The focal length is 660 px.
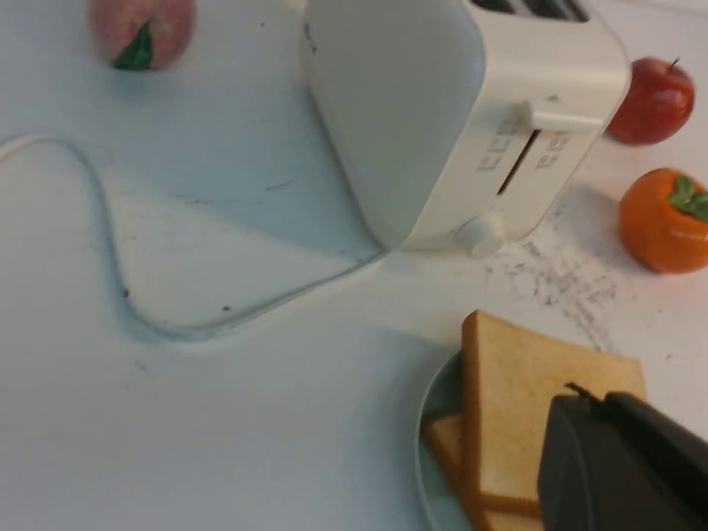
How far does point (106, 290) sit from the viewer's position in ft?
1.25

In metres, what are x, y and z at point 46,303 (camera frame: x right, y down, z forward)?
(-0.169, 0.021, 0.363)

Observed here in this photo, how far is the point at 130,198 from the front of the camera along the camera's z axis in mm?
428

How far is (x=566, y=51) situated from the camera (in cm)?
38.0

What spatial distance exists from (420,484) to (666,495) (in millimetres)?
283

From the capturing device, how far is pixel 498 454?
1.169ft

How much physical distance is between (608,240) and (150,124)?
1.259 feet

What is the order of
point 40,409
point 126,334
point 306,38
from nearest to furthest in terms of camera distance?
point 40,409 → point 126,334 → point 306,38

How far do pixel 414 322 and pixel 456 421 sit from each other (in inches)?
3.27

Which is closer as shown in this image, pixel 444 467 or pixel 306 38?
pixel 444 467

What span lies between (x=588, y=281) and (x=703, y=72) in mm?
487

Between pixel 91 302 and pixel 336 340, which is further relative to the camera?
pixel 336 340

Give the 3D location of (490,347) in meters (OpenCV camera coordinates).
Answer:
(0.081, 0.049, 0.401)

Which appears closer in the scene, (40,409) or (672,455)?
(672,455)

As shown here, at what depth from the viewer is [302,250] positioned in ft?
1.48

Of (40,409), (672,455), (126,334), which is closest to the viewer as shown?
(672,455)

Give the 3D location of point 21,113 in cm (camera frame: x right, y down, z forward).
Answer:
(-22.3, -10.1, 44.2)

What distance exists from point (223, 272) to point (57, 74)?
202 millimetres

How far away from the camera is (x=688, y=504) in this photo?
87 millimetres

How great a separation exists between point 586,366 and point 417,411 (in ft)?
0.36

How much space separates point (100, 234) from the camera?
40.3 centimetres

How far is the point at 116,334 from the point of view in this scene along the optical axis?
1.199 ft

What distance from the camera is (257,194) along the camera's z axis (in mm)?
469
